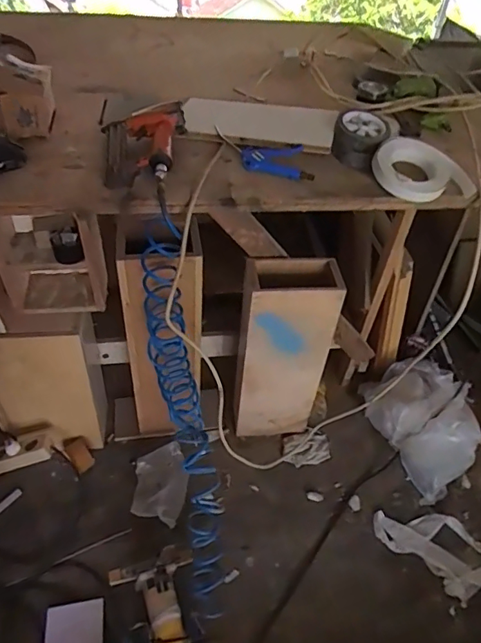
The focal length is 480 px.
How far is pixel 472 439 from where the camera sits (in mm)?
1397

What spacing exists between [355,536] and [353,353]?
0.510 metres

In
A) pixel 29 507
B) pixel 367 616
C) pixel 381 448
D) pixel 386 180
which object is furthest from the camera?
pixel 381 448

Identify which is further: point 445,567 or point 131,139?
point 445,567

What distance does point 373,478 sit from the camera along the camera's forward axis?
4.653 feet

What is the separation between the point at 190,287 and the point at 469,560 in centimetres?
101.5

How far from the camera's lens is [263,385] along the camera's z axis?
1318 mm

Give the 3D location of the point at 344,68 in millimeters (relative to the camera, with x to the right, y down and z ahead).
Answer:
(306, -744, 1384)

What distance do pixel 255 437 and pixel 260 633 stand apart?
0.508 meters

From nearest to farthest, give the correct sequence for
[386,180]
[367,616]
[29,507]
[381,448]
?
[386,180], [367,616], [29,507], [381,448]

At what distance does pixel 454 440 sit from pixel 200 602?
0.804 metres

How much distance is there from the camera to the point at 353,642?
114.4cm

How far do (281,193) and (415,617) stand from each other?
104.5 centimetres

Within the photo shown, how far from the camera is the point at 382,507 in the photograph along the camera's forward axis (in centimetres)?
136.6

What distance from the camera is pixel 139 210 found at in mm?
901

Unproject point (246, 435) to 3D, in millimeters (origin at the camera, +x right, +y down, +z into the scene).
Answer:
(20, 343, 1488)

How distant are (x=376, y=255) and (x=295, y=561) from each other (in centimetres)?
83.2

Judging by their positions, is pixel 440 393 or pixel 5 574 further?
pixel 440 393

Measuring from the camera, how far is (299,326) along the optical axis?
1155 millimetres

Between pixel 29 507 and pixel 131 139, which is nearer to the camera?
pixel 131 139

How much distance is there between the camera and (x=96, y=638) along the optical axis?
109.9cm

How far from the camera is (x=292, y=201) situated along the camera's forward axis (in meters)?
0.926

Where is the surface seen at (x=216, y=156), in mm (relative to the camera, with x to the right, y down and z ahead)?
(-51, -346, 995)
